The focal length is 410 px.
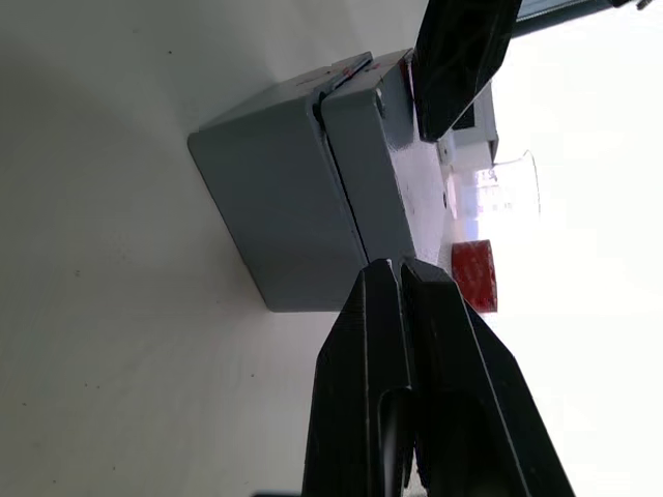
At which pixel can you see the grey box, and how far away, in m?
(269, 218), 0.127 m

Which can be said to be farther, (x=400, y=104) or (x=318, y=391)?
(x=400, y=104)

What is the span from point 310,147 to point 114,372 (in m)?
0.074

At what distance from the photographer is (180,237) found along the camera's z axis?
11.8 centimetres

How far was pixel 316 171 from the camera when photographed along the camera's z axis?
11.1 centimetres

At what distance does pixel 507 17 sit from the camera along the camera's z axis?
0.122 metres

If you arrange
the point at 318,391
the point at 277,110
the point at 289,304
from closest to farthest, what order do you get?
the point at 318,391 < the point at 277,110 < the point at 289,304

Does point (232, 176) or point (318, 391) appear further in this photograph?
point (232, 176)

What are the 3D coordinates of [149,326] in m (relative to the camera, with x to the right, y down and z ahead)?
(-0.048, 0.022, 0.106)

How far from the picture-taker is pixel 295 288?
140mm

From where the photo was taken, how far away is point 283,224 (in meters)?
0.126

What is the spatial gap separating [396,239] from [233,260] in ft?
0.188

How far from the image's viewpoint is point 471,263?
608 mm

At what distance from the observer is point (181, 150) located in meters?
0.123

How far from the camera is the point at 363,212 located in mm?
113

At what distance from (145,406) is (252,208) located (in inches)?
2.46

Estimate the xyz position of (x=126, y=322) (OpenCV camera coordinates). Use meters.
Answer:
(-0.051, 0.019, 0.101)
